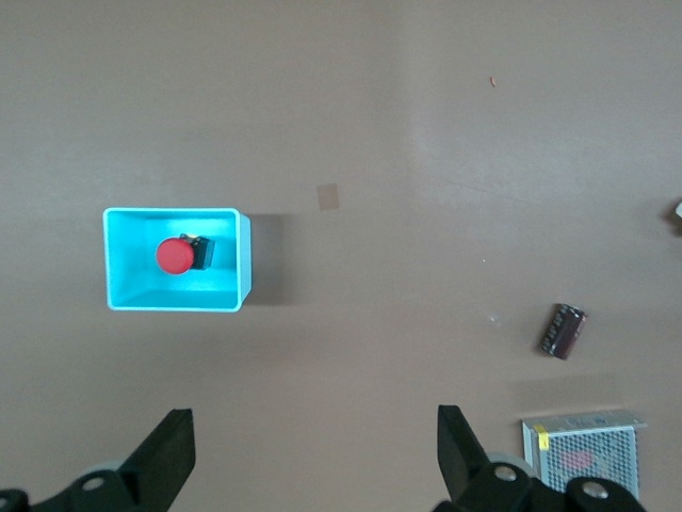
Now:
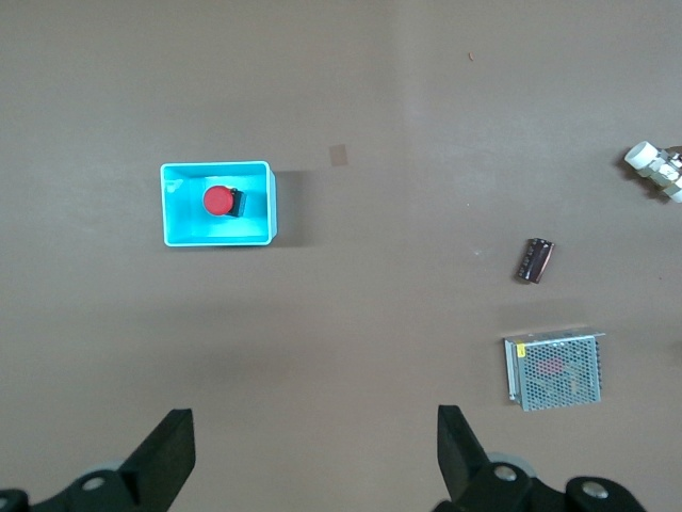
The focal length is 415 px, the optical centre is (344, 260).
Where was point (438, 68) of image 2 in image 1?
[453, 95]
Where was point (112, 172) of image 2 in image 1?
[51, 209]
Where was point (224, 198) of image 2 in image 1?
[182, 254]
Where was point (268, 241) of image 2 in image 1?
[237, 307]
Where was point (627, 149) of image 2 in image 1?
[678, 200]
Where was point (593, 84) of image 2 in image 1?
[640, 120]
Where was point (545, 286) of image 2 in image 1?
[574, 362]
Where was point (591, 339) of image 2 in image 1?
[630, 430]
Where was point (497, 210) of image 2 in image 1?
[518, 269]
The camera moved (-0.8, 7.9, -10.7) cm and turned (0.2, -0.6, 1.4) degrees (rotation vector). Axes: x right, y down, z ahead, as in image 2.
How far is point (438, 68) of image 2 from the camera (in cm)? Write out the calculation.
In image 1: (453, 95)
Lens distortion: small
Corrected for the turn = (453, 95) rotated by (-0.2, 0.6, -1.4) degrees = (453, 94)
Disparity in y = 94 - 68 = 26 px
Pixels from centre = 94 - 260 = -166 px
Depth = (focal length * move down - pixels from centre * move ahead) / disparity = (415 * 7.9 - (-166) * (-10.7)) / 26 = (3278.5 - 1776.2) / 26 = 1502.3 / 26 = 57.8 cm
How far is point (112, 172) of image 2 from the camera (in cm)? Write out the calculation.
In image 1: (51, 209)
Lens distortion: small
Corrected for the turn = (51, 209) rotated by (-0.2, 0.6, -1.4) degrees = (56, 218)
Disparity in x = 56 - 112 = -56 px
Pixels from centre = 56 - 344 = -288 px
Depth = (focal length * move right - pixels from centre * move ahead) / disparity = (415 * (-0.8) - (-288) * (-10.7)) / (-56) = (-332 - 3081.6) / (-56) = -3413.6 / (-56) = 61.0 cm
